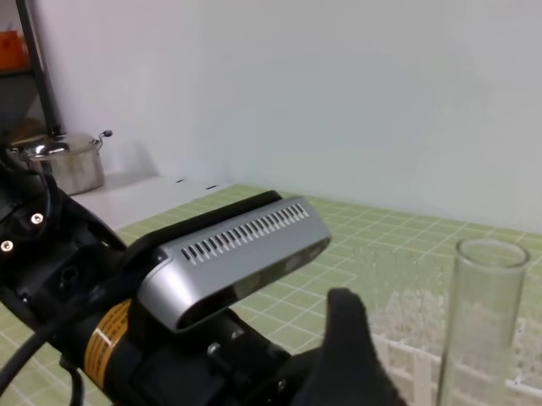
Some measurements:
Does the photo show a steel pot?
yes

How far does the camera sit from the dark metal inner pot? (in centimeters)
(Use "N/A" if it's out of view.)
N/A

